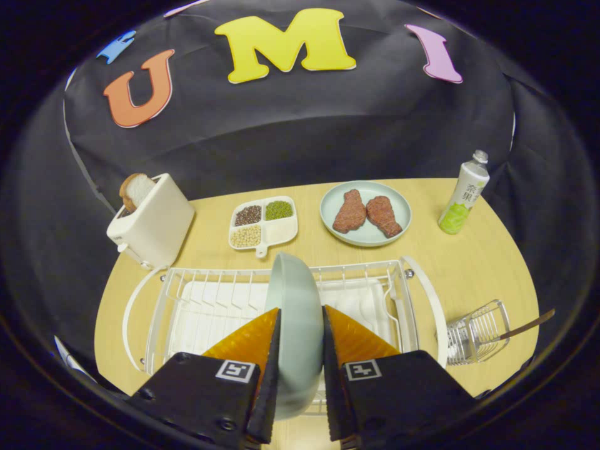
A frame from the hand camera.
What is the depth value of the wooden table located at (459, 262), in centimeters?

32.1

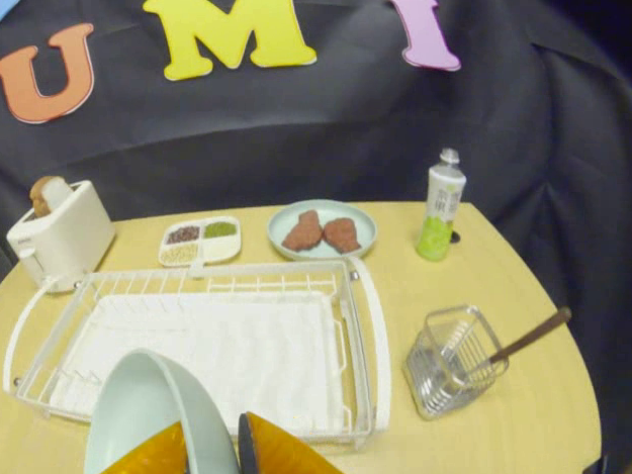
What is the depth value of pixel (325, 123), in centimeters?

75.2

